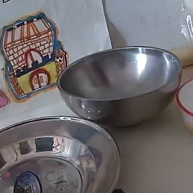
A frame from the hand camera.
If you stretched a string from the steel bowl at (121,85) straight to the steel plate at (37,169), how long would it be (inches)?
around 5.5 inches
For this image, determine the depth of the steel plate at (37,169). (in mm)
around 200 millimeters
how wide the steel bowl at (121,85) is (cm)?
around 11.1 centimeters
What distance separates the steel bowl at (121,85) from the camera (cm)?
around 27.9 centimeters
